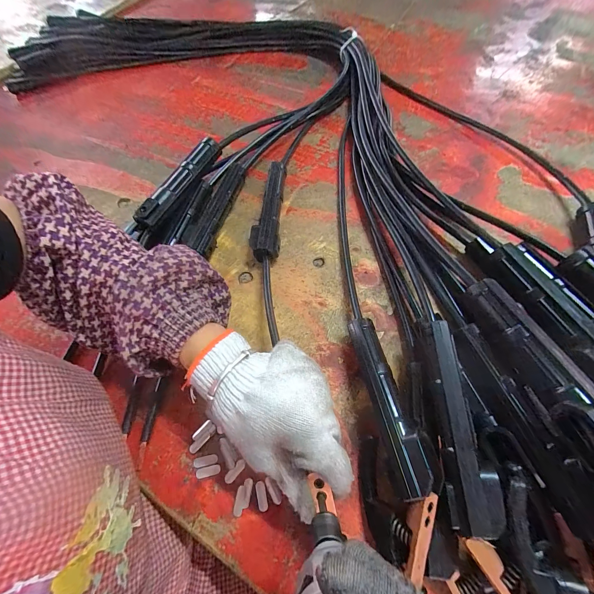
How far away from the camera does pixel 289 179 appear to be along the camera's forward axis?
42.4 cm

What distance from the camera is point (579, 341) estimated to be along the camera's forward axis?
249 mm

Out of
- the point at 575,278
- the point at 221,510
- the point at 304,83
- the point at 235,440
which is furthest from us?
the point at 304,83

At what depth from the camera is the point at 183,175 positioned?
373 millimetres

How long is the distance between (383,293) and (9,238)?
0.344 metres

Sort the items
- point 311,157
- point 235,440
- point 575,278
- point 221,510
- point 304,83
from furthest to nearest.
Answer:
1. point 304,83
2. point 311,157
3. point 575,278
4. point 221,510
5. point 235,440

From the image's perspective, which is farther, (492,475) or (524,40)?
(524,40)

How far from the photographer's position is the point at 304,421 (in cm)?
17.9

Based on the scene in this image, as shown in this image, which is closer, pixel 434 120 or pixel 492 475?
pixel 492 475

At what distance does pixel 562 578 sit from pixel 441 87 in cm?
66.5

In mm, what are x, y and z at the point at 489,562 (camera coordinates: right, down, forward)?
(132, 182, 191)

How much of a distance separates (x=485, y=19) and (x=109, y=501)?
1039 millimetres

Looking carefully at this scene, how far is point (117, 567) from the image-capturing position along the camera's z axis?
0.192 m

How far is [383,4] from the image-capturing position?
26.45 inches

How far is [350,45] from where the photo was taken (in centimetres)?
52.3

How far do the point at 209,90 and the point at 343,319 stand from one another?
20.88 inches

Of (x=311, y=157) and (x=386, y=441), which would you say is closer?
(x=386, y=441)

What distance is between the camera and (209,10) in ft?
2.240

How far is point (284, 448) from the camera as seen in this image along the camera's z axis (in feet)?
0.624

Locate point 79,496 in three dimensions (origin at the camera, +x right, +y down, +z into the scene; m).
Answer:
(-0.135, 0.125, 0.173)

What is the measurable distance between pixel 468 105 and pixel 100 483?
2.303ft

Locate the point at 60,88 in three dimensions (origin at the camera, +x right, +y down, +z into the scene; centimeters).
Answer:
(-49.8, -43.7, 59.5)

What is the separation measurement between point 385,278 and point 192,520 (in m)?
0.314
